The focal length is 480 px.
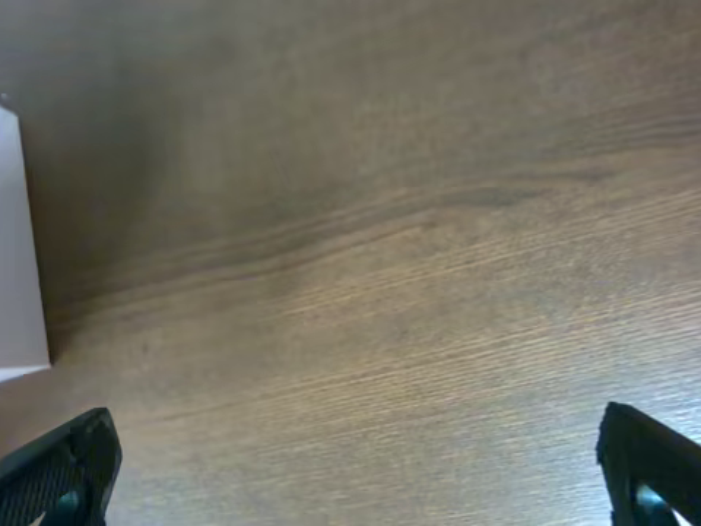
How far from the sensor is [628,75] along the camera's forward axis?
0.868 feet

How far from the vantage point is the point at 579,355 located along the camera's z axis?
0.806ft

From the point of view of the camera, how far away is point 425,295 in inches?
10.48

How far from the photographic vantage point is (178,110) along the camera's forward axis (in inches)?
12.55

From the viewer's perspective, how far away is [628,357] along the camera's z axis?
241mm

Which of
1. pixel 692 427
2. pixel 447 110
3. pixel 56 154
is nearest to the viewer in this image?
pixel 692 427

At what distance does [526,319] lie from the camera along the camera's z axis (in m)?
0.254

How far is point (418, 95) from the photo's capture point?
0.287 meters

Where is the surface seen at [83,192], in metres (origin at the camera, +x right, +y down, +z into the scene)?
(-0.183, -0.049, 0.323)

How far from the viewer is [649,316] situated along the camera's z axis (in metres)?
0.242

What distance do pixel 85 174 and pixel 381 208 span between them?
0.209 m

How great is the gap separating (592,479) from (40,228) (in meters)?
0.372

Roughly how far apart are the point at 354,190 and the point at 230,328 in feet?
0.365

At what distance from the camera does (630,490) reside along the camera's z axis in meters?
0.079

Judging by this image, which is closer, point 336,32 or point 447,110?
point 447,110

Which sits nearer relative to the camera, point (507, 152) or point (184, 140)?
point (507, 152)

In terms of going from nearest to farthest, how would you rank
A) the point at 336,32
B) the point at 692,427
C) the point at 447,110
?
the point at 692,427 < the point at 447,110 < the point at 336,32

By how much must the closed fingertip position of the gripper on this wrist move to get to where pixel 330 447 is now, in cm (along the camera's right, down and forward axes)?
(-1.0, 6.8, 16.8)

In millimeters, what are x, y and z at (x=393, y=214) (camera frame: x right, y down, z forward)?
(25, -29, 278)

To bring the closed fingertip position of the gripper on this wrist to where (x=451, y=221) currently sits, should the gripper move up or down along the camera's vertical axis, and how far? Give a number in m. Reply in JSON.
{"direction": "up", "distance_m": 0.058}

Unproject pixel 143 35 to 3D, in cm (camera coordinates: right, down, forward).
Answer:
(-14.8, -16.3, 33.5)

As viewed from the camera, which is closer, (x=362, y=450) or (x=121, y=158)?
(x=362, y=450)

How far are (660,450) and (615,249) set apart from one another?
0.203 meters

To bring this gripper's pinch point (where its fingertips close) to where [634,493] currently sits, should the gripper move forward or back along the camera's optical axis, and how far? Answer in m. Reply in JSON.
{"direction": "back", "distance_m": 0.017}

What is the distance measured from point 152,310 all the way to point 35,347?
78 millimetres

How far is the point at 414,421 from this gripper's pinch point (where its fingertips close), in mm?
173

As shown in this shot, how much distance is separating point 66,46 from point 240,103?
0.509ft
